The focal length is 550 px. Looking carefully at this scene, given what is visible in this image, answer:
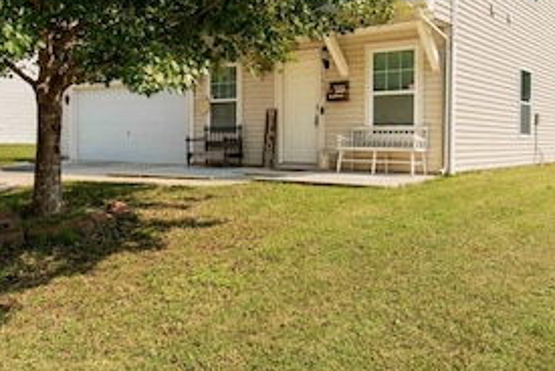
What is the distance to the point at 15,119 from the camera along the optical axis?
2492 centimetres

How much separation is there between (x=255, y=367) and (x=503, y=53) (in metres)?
10.2

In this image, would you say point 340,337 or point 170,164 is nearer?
point 340,337

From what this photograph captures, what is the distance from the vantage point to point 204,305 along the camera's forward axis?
13.0ft

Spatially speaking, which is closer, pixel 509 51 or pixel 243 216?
pixel 243 216

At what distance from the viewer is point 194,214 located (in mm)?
6393

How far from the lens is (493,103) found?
11.0m

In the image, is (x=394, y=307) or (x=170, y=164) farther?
(x=170, y=164)

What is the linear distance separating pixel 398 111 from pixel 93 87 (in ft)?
28.6

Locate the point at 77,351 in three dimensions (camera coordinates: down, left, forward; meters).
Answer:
(0.98, 1.19, 3.45)

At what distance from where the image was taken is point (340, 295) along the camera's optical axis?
13.0 ft

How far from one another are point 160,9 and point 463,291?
10.2 ft

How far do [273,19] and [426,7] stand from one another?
4581mm

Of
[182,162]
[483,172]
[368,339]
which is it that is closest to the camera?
[368,339]

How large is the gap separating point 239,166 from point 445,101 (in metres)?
4.56

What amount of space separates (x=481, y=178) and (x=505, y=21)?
435 cm

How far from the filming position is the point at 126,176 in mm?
10218

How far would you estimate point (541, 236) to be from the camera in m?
5.10

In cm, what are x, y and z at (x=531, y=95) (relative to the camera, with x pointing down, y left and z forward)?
(-215, -603, 1273)

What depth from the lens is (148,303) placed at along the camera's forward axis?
13.2 ft

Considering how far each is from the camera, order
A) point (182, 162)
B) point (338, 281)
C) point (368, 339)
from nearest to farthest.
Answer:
point (368, 339) → point (338, 281) → point (182, 162)

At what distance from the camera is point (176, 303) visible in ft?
13.2

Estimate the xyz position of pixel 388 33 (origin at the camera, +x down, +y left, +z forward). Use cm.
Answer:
(-271, -198, 953)
